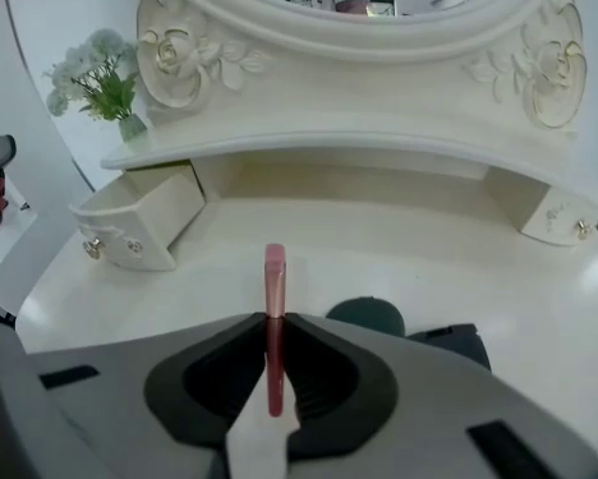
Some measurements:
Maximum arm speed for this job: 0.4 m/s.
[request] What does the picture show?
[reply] A gripper holds a slim pink object over an ornate white dressing table with an open drawer on the left and a vase of white flowers.
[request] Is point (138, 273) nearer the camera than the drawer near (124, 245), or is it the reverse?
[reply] The drawer near (124, 245).
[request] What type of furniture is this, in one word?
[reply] Vanity
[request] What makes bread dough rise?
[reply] Yeast
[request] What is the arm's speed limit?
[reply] 0.4 m/s
